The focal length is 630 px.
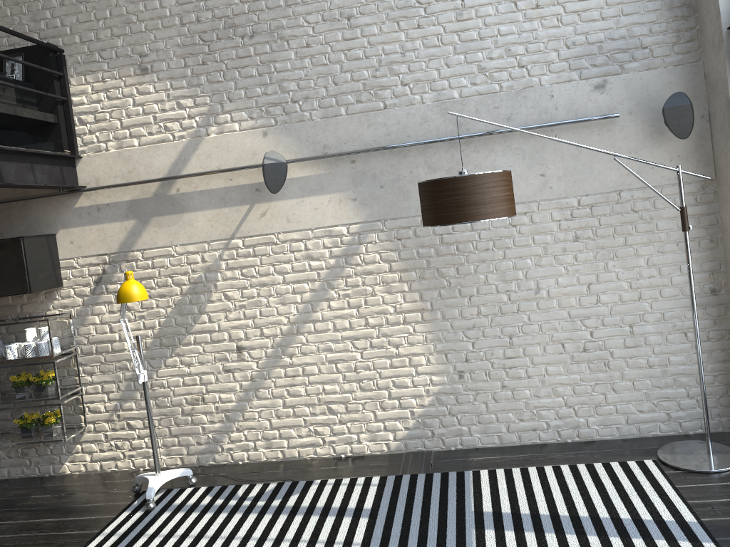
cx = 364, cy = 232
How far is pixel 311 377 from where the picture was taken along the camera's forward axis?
15.5 feet

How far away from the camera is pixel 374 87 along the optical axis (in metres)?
4.54

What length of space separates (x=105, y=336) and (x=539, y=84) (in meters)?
3.78

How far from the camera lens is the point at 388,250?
15.1 ft

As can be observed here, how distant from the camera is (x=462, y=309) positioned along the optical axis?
4.53m

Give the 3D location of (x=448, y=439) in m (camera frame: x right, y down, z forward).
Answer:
(0.60, 1.51, 4.59)

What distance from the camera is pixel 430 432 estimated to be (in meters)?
4.61

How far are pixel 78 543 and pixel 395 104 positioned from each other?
351 cm

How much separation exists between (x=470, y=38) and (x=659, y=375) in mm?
2679

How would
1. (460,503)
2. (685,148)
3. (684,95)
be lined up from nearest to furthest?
(460,503), (684,95), (685,148)

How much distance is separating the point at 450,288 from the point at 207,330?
187 centimetres

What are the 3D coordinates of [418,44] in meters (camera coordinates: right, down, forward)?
(0.38, -1.34, 4.48)

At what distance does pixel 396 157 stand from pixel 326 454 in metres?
2.27

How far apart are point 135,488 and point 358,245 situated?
2.35m

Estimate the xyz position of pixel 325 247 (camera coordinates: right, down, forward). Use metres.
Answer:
(-0.29, 0.11, 4.65)

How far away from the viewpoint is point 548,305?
175 inches

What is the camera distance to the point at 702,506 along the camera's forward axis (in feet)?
11.1

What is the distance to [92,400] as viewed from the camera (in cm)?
499

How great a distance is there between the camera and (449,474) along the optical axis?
4153 mm

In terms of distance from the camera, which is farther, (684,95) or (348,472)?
(348,472)

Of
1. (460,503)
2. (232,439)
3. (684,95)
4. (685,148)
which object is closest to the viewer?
(460,503)

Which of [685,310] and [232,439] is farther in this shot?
[232,439]
